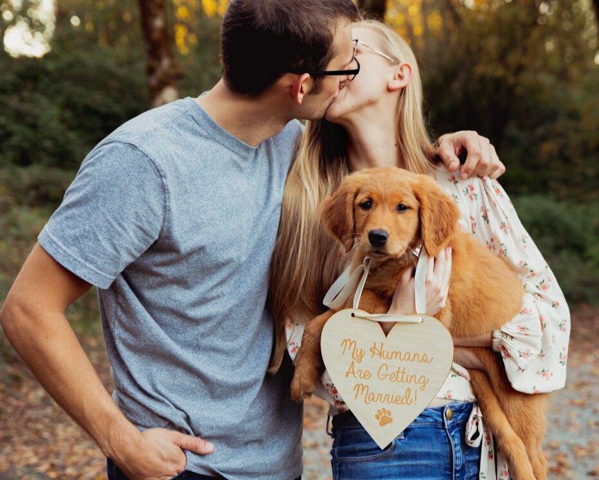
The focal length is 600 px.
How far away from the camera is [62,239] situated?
6.01 ft

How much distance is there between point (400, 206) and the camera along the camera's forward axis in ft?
7.87

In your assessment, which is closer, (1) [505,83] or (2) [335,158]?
(2) [335,158]

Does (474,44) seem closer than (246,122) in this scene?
No

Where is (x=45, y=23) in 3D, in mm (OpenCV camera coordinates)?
(-6675, -5694, 15836)

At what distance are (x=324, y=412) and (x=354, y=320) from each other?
595cm

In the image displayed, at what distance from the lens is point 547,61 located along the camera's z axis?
16.5m

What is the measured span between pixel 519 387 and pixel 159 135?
66.5 inches

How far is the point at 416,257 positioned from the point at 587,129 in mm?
17044

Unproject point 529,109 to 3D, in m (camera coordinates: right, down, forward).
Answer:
(7.55, -4.29, 19.71)

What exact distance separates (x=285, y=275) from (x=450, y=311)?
74 cm

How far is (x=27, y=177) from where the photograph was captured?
12620 mm

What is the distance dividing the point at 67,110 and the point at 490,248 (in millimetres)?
14488

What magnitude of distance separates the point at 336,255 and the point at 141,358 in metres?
0.98

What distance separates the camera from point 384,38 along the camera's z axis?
2.71 meters

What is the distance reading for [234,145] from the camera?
2215 millimetres

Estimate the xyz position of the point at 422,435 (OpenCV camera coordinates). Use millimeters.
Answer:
(463, 736, 2254)

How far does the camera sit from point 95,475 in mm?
5858

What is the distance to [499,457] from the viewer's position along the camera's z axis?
7.90 ft

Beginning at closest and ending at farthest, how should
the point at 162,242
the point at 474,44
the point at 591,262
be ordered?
the point at 162,242 → the point at 591,262 → the point at 474,44

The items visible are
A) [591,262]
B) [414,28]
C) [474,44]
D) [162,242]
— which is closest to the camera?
[162,242]

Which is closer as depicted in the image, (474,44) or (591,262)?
(591,262)

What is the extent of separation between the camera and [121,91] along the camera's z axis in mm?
16121
